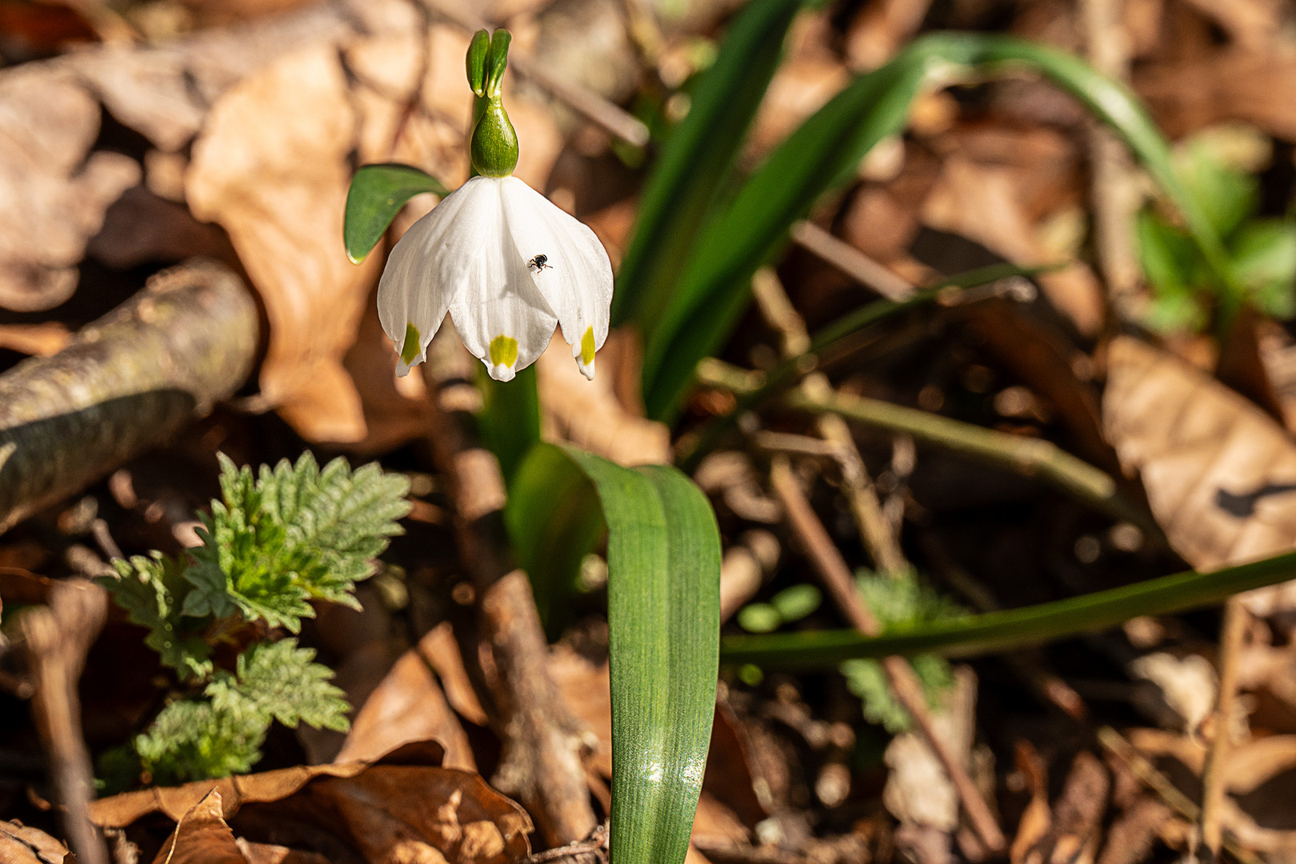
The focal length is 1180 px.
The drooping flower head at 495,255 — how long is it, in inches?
1.5 inches
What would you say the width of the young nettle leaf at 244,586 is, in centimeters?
3.2 centimeters
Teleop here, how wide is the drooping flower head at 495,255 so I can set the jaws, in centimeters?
2.3 centimeters
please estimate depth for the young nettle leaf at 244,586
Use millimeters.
136 millimeters
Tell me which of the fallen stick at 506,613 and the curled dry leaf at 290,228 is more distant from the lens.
the curled dry leaf
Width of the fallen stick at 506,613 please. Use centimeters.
0.8 centimeters
